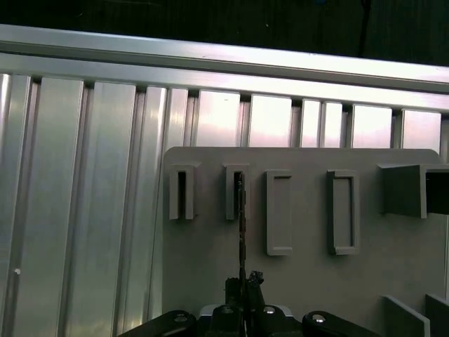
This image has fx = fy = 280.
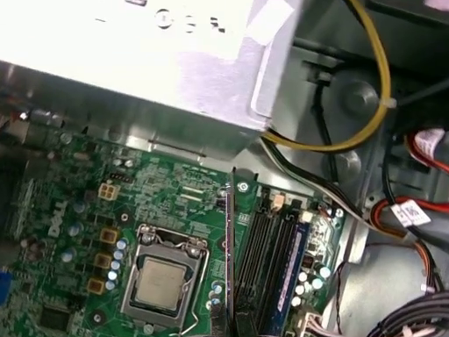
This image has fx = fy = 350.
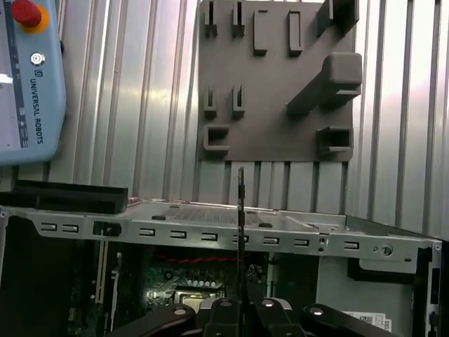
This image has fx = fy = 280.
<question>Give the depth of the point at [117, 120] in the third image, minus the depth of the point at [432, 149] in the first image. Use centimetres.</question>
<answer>15.1 cm.</answer>
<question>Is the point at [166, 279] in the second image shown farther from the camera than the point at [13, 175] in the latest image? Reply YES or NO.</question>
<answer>NO.</answer>
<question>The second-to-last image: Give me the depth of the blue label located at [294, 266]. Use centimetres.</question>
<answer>About 23.1 cm.</answer>
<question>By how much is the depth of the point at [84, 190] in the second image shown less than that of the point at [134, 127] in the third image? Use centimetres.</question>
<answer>12.2 cm.</answer>
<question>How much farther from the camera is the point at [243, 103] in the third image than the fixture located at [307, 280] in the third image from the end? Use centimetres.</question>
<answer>14.8 cm.</answer>
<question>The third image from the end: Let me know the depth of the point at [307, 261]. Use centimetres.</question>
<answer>About 20.0 cm.</answer>
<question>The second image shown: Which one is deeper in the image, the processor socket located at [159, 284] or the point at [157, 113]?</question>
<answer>The processor socket located at [159, 284].</answer>
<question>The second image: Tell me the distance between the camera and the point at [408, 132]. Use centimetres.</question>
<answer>About 22.1 cm.</answer>
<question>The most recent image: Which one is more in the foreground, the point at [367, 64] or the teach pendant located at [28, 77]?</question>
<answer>The teach pendant located at [28, 77].</answer>
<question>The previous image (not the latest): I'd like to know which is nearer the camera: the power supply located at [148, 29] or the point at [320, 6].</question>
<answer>The power supply located at [148, 29].</answer>
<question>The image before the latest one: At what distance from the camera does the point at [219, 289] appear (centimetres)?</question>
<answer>About 24.3 cm.</answer>
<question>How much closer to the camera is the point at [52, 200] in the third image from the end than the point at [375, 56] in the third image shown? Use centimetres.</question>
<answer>18.1 cm.</answer>
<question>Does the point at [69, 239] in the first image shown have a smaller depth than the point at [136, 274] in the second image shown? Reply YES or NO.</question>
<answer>YES.</answer>
